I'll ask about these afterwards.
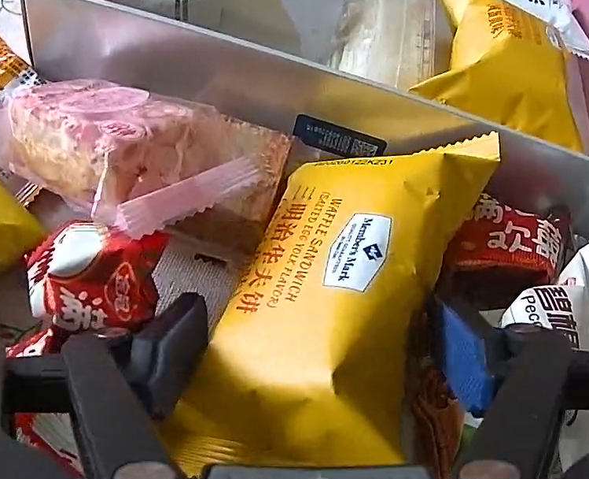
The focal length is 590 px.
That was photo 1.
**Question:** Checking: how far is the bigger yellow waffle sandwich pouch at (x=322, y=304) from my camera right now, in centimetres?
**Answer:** 12.4

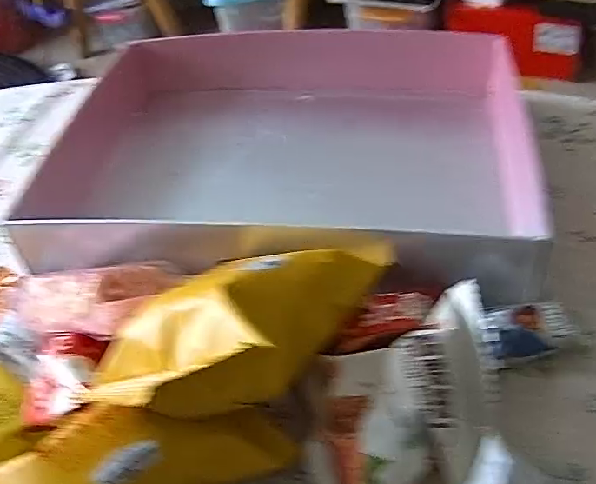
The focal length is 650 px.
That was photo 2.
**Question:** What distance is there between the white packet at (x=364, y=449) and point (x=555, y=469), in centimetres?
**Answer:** 8.3

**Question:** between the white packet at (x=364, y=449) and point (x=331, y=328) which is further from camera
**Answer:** point (x=331, y=328)

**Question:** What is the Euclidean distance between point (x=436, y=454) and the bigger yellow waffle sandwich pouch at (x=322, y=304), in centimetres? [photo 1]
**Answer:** 5.2

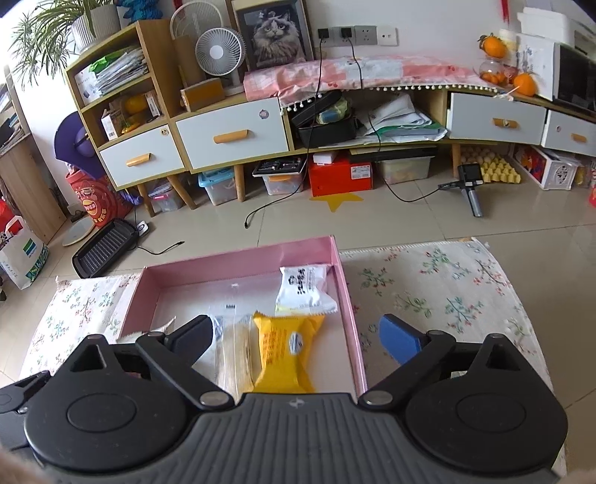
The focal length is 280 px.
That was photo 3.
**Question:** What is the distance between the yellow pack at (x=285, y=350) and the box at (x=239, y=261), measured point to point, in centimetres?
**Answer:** 14.5

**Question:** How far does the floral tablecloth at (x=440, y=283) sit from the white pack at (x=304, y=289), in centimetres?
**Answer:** 15.6

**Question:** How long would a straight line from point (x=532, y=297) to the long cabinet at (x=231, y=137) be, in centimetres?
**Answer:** 102.3

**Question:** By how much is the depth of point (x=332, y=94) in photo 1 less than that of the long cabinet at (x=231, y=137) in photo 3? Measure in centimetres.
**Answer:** 64.4

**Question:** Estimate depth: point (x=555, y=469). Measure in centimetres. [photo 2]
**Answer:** 21.9

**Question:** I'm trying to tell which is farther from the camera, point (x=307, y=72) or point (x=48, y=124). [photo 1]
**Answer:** point (x=307, y=72)

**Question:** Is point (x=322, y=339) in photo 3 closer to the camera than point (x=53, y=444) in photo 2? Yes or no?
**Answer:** no

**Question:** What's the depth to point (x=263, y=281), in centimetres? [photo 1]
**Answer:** 13.5

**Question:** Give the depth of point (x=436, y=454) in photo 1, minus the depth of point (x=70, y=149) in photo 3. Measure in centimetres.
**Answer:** -67.9

